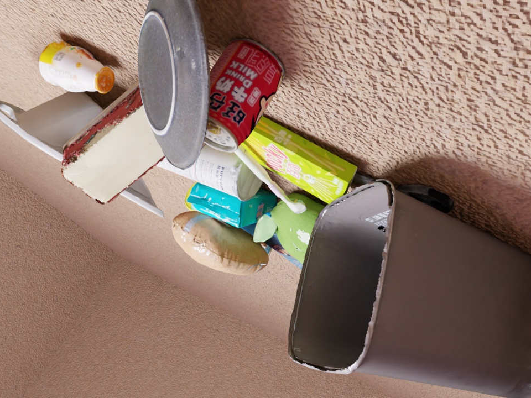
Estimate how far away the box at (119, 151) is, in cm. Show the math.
Opposite edges: (63, 176), (144, 109)
Actual size across the view: about 14.1 cm
Size in the image = sqrt((144 - 63)^2 + (176 - 109)^2) = 105 px
Focal length: about 510 px
Distance from the camera = focal length * actual size / size in the image = 510 * 14.1 / 105 = 68.5 cm
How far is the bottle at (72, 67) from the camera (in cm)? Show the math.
Opposite edges: (40, 54), (113, 85)
Actual size across the view: about 11.0 cm
Size in the image = sqrt((113 - 40)^2 + (85 - 54)^2) = 79 px
Distance from the camera = focal length * actual size / size in the image = 510 * 11.0 / 79 = 71.0 cm
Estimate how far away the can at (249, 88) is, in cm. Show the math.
Opposite edges: (265, 47), (205, 143)
Actual size across the view: about 11.1 cm
Size in the image = sqrt((265 - 205)^2 + (143 - 47)^2) = 113 px
Distance from the camera = focal length * actual size / size in the image = 510 * 11.1 / 113 = 50.1 cm
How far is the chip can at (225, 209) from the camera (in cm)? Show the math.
Opposite edges: (185, 196), (275, 205)
Actual size across the view: about 17.3 cm
Size in the image = sqrt((275 - 185)^2 + (205 - 196)^2) = 90 px
Distance from the camera = focal length * actual size / size in the image = 510 * 17.3 / 90 = 98.0 cm
